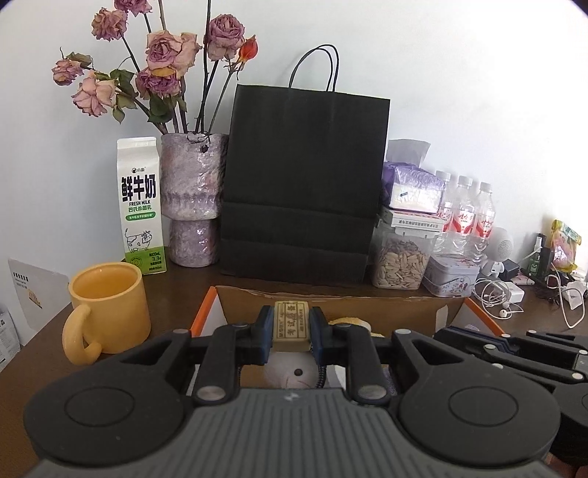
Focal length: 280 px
foreground pick, point (434, 273) vs point (143, 295): point (143, 295)
point (386, 82) depth (inches): 18.3
farther from camera (point (394, 247) vs point (153, 392)): point (394, 247)
distance between point (153, 392) and point (230, 165) (inches): 16.3
point (376, 243) depth from viewpoint (inches): 18.7
point (230, 165) depth value (inches): 16.8
